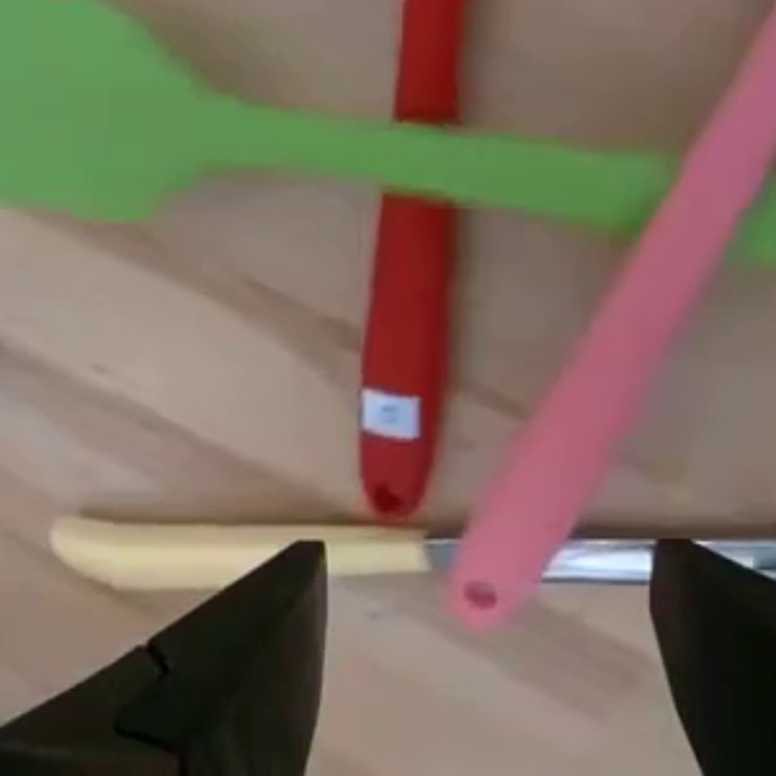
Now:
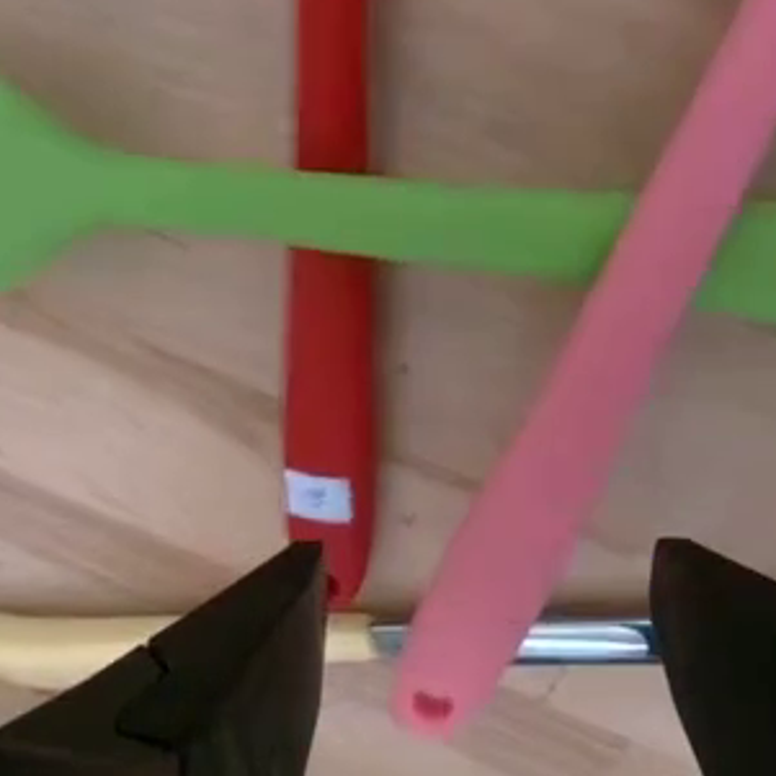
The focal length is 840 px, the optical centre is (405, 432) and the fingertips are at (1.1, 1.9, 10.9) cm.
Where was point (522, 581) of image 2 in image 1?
[554, 512]
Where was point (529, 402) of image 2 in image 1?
[575, 343]
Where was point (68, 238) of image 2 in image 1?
[197, 174]
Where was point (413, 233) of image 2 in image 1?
[487, 183]
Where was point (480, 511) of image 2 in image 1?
[524, 447]
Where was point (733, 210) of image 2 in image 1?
[759, 181]
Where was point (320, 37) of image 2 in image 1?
[425, 5]
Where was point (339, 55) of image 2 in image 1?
[439, 21]
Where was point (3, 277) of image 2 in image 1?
[132, 208]
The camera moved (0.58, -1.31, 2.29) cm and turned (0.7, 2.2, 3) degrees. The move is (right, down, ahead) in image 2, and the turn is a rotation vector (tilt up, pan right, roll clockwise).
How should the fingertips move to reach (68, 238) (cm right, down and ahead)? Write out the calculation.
Match in image 1: (197, 174)
Lens distortion: small
With the camera's turn undone = (197, 174) rotated by (-0.7, -2.2, -3) degrees = (150, 195)
Disparity in x = 150 − 68 = 82 px
Pixels from centre = 150 − 405 = -255 px
Depth = (focal length × move right − pixels from centre × move ahead) ÷ disparity = (840 × 0.58 − (-255) × 2.29) ÷ 82 = (487.2 − (-583.95)) ÷ 82 = 1071.15 ÷ 82 = 13.1 cm
Right of the camera = (x − centre x) × depth ÷ focal length = (68 − 405) × 13.1 ÷ 840 = -5.3 cm
Down from the camera = (y − centre y) × depth ÷ focal length = (238 − 432) × 13.1 ÷ 840 = -3.0 cm
Offset = (right, down, depth) − fingertips = (-5.3, -3.0, 13.1) − (1.1, 1.9, 10.9) = (-6.4, -4.9, 2.2) cm
Would closing now pinch that exact spot? no
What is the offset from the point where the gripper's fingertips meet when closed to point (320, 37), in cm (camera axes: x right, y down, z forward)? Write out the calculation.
Match in image 1: (425, 5)
Lens distortion: small
With the camera's turn undone = (425, 5) rotated by (-0.7, -2.2, -3) degrees = (371, 18)
Disparity in x = 371 − 320 = 51 px
Pixels from centre = 371 − 405 = -34 px
Depth = (focal length × move right − pixels from centre × move ahead) ÷ disparity = (840 × 0.58 − (-34) × 2.29) ÷ 51 = (487.2 − (-77.86)) ÷ 51 = 565.06 ÷ 51 = 11.1 cm
Right of the camera = (x − centre x) × depth ÷ focal length = (320 − 405) × 11.1 ÷ 840 = -1.1 cm
Down from the camera = (y − centre y) × depth ÷ focal length = (37 − 432) × 11.1 ÷ 840 = -5.2 cm
Offset = (right, down, depth) − fingertips = (-1.1, -5.2, 11.1) − (1.1, 1.9, 10.9) = (-2.2, -7.1, 0.2) cm
Would closing now pinch that exact spot? no
